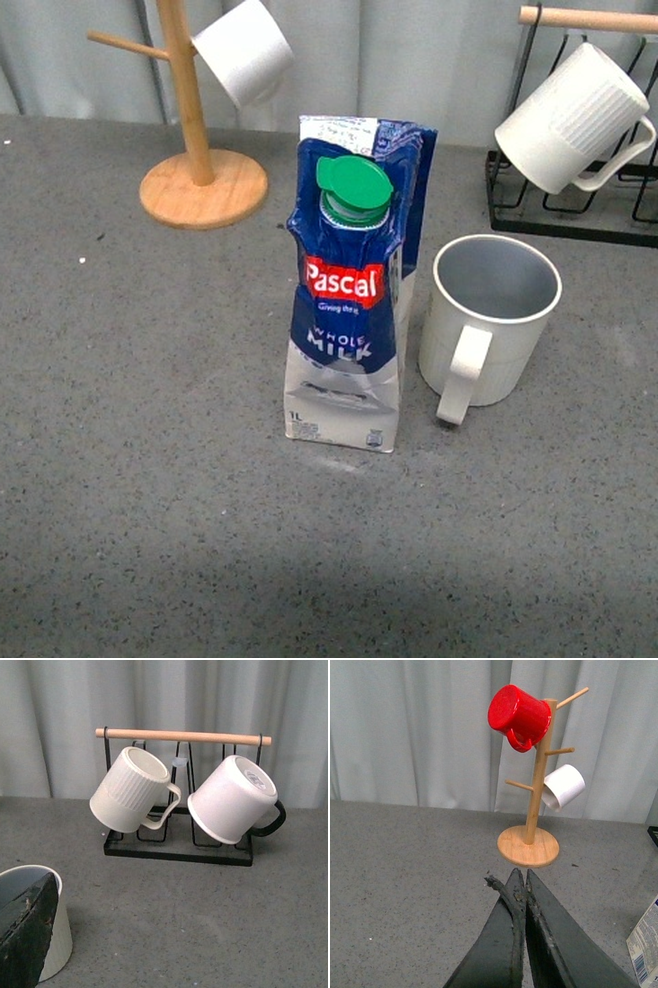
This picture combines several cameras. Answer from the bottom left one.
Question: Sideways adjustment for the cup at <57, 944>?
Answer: Left: 12.2 centimetres.

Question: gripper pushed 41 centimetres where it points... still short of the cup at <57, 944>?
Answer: No.

